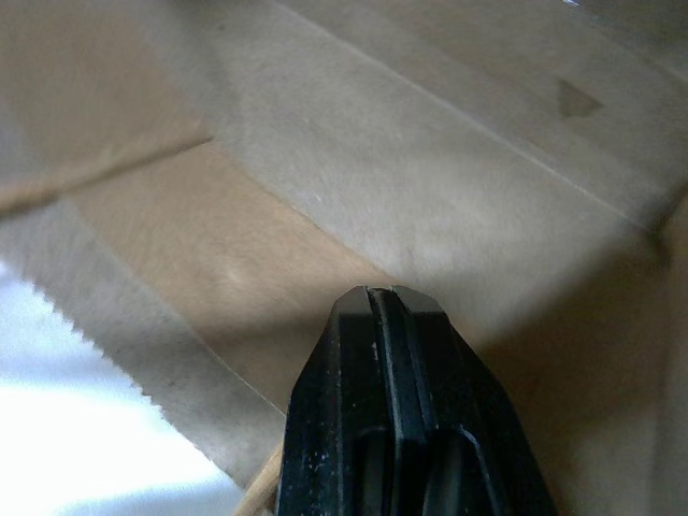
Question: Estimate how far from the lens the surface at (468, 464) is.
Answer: Approximately 56 mm.

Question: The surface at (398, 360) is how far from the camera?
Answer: The depth is 67 mm.

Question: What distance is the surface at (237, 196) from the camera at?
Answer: The camera is 115 mm from the surface at (237, 196).

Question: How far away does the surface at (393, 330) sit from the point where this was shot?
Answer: I'd estimate 72 mm.

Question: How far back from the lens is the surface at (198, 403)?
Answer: Maybe 89 mm.

